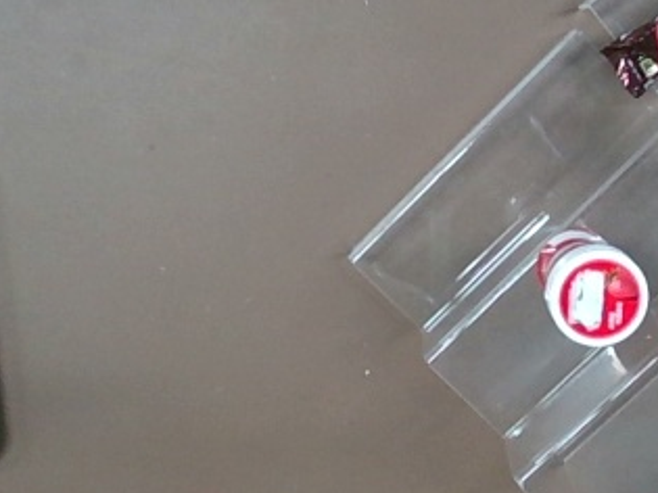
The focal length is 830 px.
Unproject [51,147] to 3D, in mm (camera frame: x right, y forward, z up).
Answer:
(-194, 622, 70)

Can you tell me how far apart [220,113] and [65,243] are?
0.148 m

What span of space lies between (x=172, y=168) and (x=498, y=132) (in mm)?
233

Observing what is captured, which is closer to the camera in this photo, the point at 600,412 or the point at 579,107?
the point at 600,412

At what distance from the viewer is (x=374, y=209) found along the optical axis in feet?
1.956

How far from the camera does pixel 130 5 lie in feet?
1.954

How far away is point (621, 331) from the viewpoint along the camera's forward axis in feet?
1.326

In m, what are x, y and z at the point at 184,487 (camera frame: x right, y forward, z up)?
(-0.108, 0.653, -0.184)

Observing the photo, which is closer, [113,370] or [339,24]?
[339,24]

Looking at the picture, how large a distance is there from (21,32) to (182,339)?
0.241 meters

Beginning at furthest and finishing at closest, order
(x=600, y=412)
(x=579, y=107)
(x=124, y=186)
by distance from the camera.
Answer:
(x=124, y=186) > (x=579, y=107) > (x=600, y=412)

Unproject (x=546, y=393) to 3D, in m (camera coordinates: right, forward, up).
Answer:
(0.154, 0.576, -0.105)

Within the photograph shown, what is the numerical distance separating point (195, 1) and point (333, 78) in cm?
10.7

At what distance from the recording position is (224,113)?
599mm

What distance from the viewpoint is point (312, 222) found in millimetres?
604

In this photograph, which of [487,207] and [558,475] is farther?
[487,207]

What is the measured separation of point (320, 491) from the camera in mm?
639

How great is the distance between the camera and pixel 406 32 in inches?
22.50

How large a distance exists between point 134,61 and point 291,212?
0.490 ft

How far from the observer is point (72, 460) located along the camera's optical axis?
2.175 feet

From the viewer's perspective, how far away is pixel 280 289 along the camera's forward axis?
616mm

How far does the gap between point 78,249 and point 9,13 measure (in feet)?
0.554

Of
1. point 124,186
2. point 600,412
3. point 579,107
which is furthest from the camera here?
point 124,186
